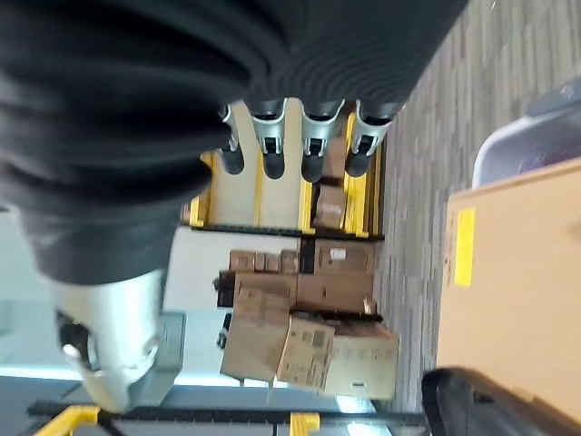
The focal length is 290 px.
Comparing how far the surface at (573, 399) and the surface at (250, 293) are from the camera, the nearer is the surface at (573, 399).
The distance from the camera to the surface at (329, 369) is 1554 mm.
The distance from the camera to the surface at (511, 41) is 961 mm.
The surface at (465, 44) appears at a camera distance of 1215 mm.
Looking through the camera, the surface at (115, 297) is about 69 mm away.
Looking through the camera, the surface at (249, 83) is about 65 mm away.
